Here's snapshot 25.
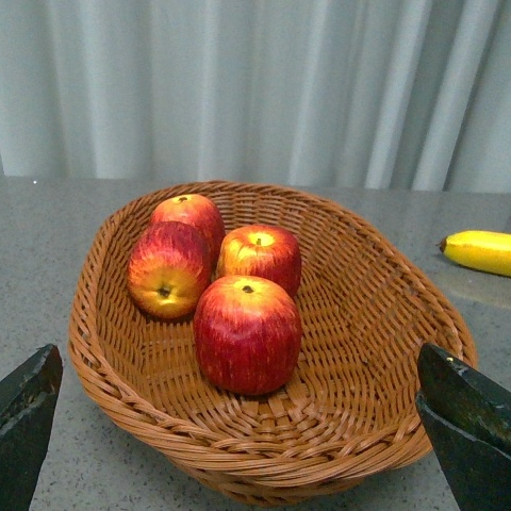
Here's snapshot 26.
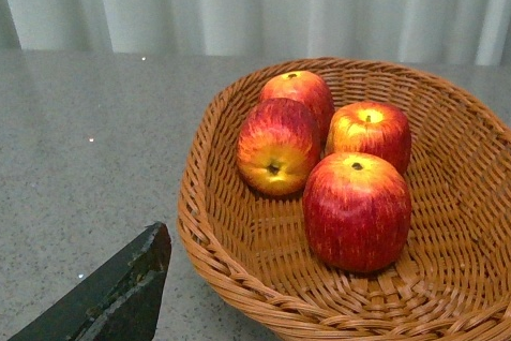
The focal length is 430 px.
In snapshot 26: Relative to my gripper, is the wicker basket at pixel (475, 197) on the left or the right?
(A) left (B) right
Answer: (B)
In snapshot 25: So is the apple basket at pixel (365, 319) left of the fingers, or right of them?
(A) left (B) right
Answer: (B)
